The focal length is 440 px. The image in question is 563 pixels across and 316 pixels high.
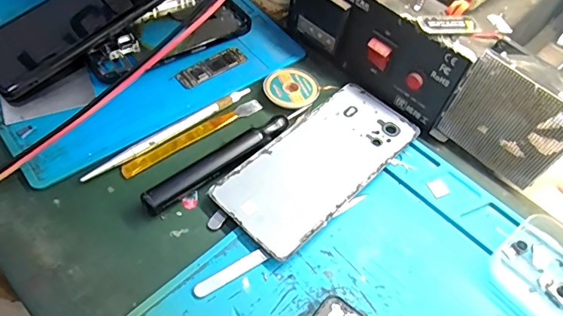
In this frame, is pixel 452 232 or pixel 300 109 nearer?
pixel 452 232

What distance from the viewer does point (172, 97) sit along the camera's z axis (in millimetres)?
360

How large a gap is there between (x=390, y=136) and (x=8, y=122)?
0.290 m

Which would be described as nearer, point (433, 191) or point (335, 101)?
point (433, 191)

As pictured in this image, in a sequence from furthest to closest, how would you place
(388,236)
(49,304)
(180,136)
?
(180,136)
(388,236)
(49,304)

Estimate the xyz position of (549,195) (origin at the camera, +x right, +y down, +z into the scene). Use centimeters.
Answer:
(20.8, 2.9, 34.3)

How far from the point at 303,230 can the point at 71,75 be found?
226 mm

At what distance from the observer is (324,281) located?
283 mm

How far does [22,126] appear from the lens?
12.97 inches

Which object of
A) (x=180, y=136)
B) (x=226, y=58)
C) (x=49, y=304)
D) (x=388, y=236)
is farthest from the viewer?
(x=226, y=58)

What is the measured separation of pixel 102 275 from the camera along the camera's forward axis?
0.898ft

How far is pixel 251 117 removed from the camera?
1.170 ft

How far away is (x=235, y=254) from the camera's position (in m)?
0.288

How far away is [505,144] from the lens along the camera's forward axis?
0.324 m

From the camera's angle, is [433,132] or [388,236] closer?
[388,236]

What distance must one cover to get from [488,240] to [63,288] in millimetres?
278

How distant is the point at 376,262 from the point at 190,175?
0.140 meters

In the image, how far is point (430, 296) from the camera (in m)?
0.283

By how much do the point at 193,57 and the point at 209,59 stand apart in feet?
0.046

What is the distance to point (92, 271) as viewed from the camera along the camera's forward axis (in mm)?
275

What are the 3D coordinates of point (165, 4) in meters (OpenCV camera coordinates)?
(-0.109, -0.144, 0.415)

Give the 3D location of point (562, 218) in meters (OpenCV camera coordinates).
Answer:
(0.210, 0.045, 0.331)

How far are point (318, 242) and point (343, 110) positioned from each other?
11.6 cm
